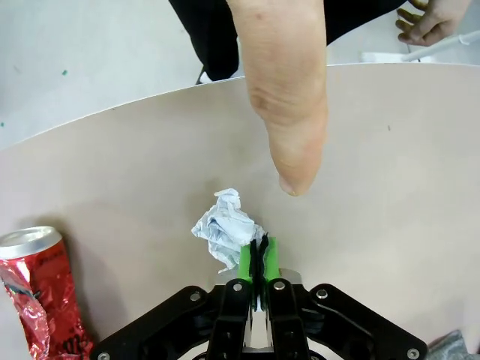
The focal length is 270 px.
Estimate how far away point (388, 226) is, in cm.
17.5
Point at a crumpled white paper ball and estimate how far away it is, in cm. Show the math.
Position in the image: (225, 229)
Opposite edges: (208, 245), (246, 213)
Size in the image = √((246 − 208)² + (245 − 213)²) = 50 px
Actual size ≈ 2.9 cm
Depth = focal length × actual size / size in the image = 270 × 2.9 / 50 = 15.7 cm
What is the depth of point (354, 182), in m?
0.17
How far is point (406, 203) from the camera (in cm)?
17.4
